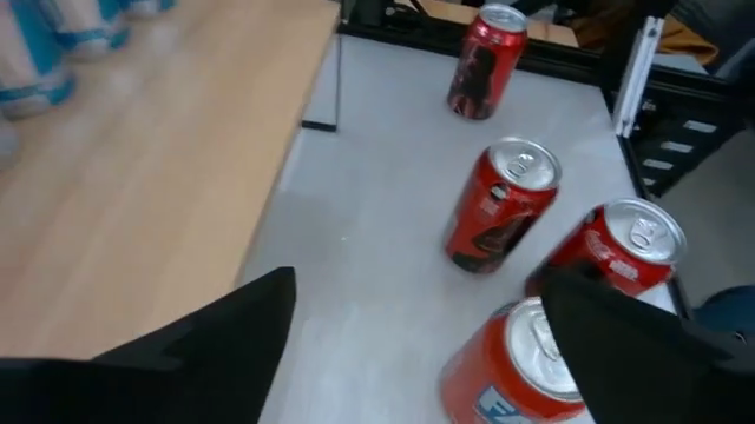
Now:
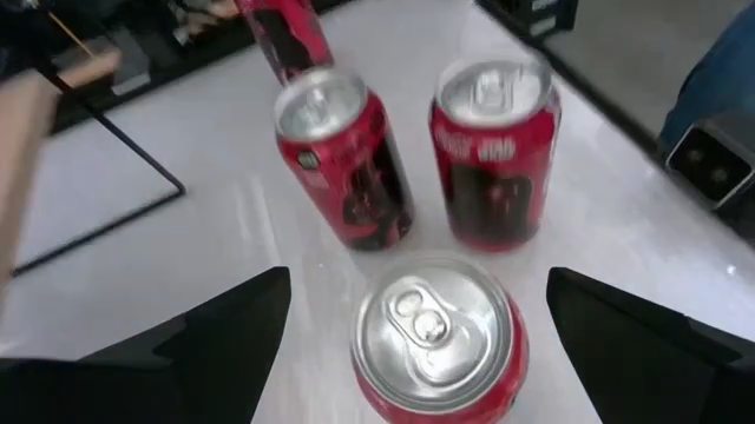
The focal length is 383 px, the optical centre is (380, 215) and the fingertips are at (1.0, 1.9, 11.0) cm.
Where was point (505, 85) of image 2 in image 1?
[653, 233]
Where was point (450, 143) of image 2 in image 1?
[596, 244]
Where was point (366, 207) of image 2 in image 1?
[496, 242]
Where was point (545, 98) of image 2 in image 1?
[672, 260]
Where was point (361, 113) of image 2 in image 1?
[548, 189]
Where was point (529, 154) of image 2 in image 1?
[638, 284]
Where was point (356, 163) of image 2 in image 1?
[522, 214]
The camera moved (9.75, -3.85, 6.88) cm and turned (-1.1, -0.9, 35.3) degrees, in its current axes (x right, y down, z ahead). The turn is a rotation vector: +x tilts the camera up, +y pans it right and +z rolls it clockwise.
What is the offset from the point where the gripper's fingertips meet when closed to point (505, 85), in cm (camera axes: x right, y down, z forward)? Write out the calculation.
In image 1: (653, 233)
Lens distortion: small
Corrected for the turn = (653, 233) rotated by (1.1, 0.9, -35.3) degrees = (620, 61)
Shift in x = 620 - 505 = 115 px
Pixels from centre = 620 - 380 = 240 px
Depth = (focal length × move right - pixels from centre × move ahead) / shift = (383 × 9.75 - 240 × 6.88) / 115 = (3734.25 - 1651.2) / 115 = 2083.05 / 115 = 18.1 cm
Right of the camera = (x - centre x) × depth / focal length = (505 - 380) × 18.1 / 383 = 5.9 cm
Down from the camera = (y - centre y) × depth / focal length = (85 - 215) × 18.1 / 383 = -6.1 cm
From the fingertips = (right, down, depth) - fingertips = (5.9, -6.1, 18.1) - (1.0, 1.9, 11.0) = (4.9, -8.0, 7.1) cm
Between the fingers? no
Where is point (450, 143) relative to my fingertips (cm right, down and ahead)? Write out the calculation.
In image 1: (596, 244)
Lens distortion: small
Corrected for the turn = (596, 244) rotated by (1.1, 0.9, -35.3) degrees = (579, 104)
Shift in x = 579 - 450 = 129 px
Pixels from centre = 579 - 380 = 199 px
Depth = (focal length × move right - pixels from centre × move ahead) / shift = (383 × 9.75 - 199 × 6.88) / 129 = (3734.25 - 1369.12) / 129 = 2365.13 / 129 = 18.3 cm
Right of the camera = (x - centre x) × depth / focal length = (450 - 380) × 18.3 / 383 = 3.3 cm
Down from the camera = (y - centre y) × depth / focal length = (143 - 215) × 18.3 / 383 = -3.4 cm
From the fingertips = (right, down, depth) - fingertips = (3.3, -3.4, 18.3) - (1.0, 1.9, 11.0) = (2.3, -5.3, 7.3) cm
Between the fingers? no
